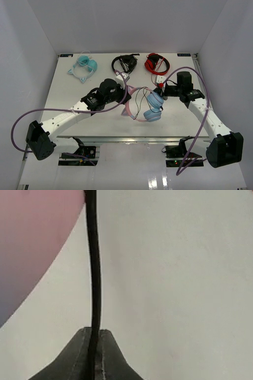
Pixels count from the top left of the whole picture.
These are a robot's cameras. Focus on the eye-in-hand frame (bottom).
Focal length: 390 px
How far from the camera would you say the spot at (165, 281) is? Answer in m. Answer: Looks like 0.378 m.
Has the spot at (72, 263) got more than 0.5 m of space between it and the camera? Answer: no
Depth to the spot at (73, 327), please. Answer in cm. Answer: 34.1 cm or so.
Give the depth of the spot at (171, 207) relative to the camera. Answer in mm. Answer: Maybe 405 mm.
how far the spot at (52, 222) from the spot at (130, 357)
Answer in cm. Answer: Around 28.0 cm.
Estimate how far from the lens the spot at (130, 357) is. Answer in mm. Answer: Somewhere near 346 mm.
